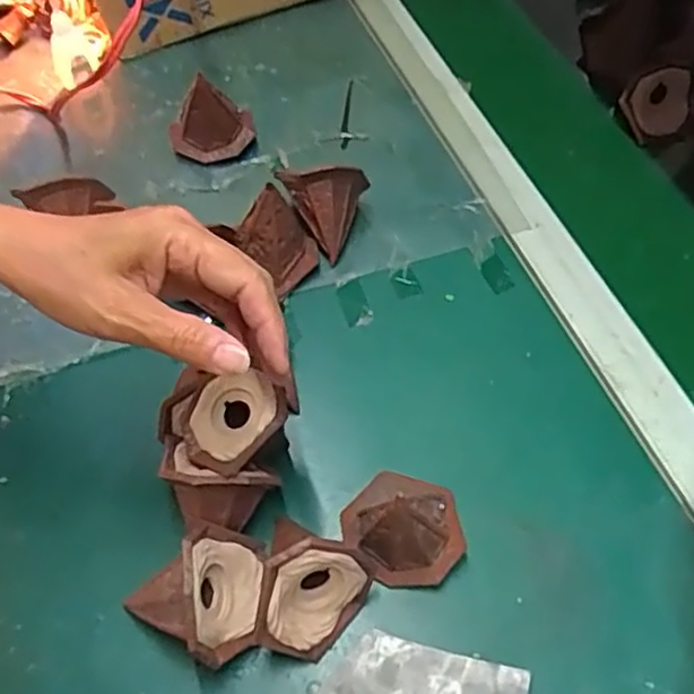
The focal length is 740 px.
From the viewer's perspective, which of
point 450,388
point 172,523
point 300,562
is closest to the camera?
point 300,562

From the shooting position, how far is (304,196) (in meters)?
0.520

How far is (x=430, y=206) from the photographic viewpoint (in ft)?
1.863

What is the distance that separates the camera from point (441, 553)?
1.288 ft

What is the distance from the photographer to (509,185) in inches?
22.14

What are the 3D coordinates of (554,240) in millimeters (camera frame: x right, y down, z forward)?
(151, -78, 538)

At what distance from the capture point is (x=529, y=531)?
0.416 meters

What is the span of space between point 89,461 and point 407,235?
27.2 cm

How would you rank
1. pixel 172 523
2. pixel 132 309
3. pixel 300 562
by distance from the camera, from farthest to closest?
pixel 172 523 > pixel 300 562 > pixel 132 309

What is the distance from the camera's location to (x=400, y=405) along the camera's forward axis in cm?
46.5

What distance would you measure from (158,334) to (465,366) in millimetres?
226

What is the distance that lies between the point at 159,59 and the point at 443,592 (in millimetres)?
534

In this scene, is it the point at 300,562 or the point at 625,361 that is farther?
the point at 625,361

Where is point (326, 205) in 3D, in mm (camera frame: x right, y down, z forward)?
(-15, -99, 513)

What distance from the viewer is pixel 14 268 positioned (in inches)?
12.48

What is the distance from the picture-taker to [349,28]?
0.699 meters

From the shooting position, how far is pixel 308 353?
0.484 metres

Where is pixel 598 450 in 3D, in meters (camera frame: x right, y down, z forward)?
(0.151, 0.062, 0.444)

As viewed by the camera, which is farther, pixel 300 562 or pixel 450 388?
pixel 450 388

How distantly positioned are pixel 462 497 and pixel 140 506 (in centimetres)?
18.9

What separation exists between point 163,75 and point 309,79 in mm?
136

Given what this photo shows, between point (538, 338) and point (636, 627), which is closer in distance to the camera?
point (636, 627)
